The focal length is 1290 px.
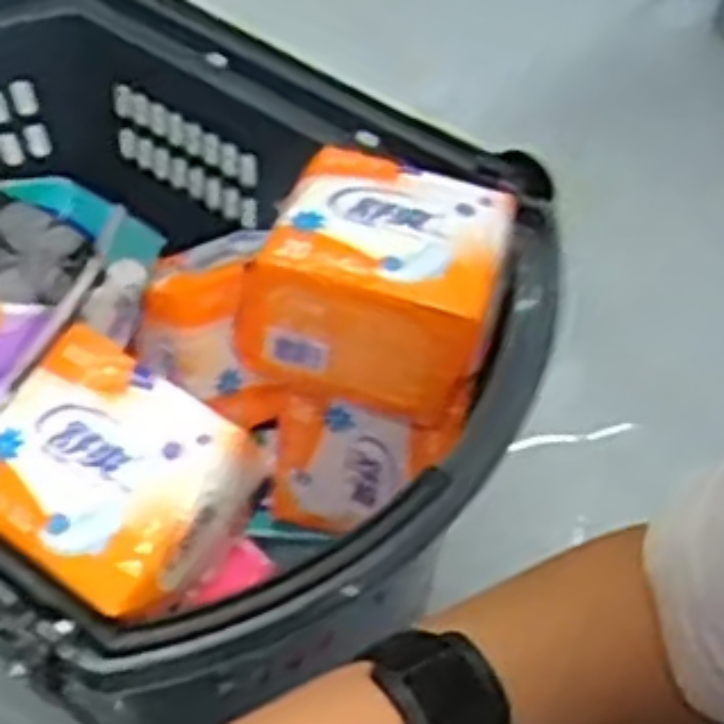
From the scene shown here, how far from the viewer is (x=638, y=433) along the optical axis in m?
1.905

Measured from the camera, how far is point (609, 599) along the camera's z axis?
1.455 ft

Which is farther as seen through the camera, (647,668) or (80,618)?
(80,618)

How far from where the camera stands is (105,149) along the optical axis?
3.075 ft

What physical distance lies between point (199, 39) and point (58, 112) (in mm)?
145

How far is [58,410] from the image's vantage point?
0.610 m

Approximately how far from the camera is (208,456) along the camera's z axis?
1.908 ft

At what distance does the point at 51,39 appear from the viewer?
2.819ft

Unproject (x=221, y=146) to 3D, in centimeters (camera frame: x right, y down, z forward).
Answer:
(-9.3, -14.3, 85.8)

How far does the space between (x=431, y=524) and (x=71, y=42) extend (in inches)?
17.04

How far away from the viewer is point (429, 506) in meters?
0.629

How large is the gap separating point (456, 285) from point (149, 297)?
20.5 cm

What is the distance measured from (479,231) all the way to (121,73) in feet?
1.025

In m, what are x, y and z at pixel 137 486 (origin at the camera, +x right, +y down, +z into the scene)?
(-0.102, 0.056, 0.580)

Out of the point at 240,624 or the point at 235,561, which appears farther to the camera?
the point at 235,561

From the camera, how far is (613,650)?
43.1 cm

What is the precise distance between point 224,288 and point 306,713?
0.416 meters

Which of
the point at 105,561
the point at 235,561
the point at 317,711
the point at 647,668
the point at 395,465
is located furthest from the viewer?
the point at 395,465

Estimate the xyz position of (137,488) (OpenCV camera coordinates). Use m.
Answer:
(-0.102, 0.057, 0.579)

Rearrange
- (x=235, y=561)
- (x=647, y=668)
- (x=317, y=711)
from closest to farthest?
(x=317, y=711), (x=647, y=668), (x=235, y=561)

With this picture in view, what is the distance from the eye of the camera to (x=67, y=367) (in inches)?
24.22

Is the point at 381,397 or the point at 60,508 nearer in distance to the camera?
the point at 60,508

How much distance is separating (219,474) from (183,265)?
0.930ft
